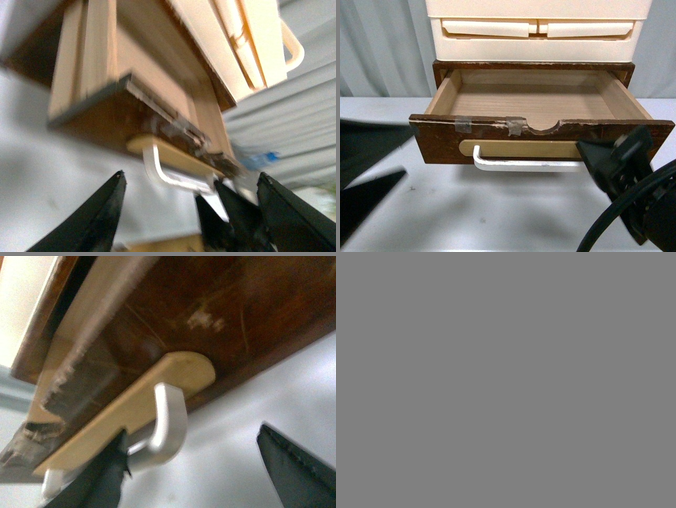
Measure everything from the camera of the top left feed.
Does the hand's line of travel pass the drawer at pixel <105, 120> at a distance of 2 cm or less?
no

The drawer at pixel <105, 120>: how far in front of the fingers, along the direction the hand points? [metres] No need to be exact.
0.04

